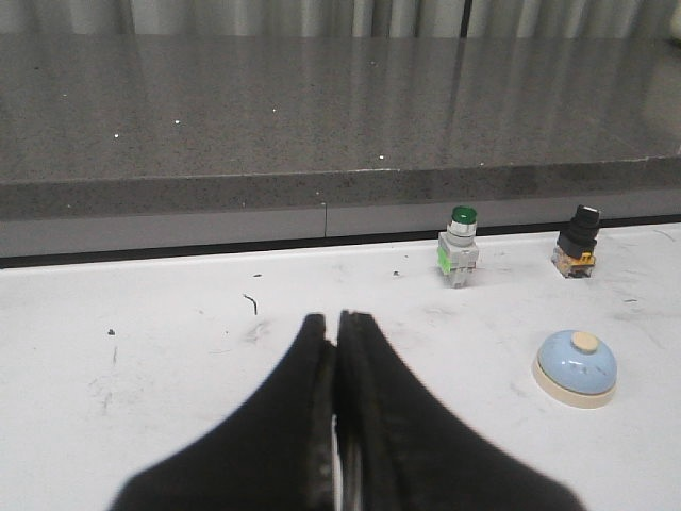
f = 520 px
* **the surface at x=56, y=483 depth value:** 33.7 cm
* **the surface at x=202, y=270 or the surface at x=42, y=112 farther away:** the surface at x=42, y=112
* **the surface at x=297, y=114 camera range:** 65.9 cm
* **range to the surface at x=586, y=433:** 38.8 cm
